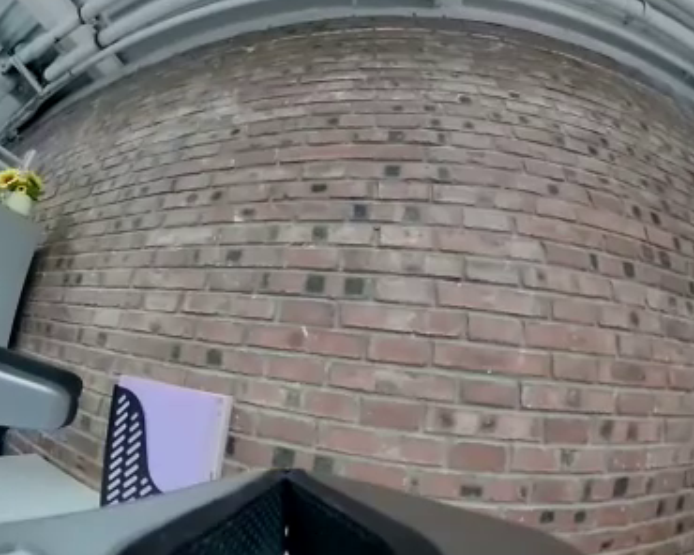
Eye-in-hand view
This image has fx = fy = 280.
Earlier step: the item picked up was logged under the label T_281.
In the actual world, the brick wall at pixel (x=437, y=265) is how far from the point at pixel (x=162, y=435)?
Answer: 634 mm.
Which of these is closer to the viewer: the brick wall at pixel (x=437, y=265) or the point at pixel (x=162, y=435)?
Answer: The point at pixel (x=162, y=435).
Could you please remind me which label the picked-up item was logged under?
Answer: T_281
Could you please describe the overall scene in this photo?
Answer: A weathered wall of reddish-brown bricks fills most of the view, with pale pipes running along the top. At the lower left there is a flat light purple item in a black holder with slanted slots, and yellow flowers stand at the left edge. Dark and grey parts, probably belonging to the gripper, show along the bottom.
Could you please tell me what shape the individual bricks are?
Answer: Mostly rectangular
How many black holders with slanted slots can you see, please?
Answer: One
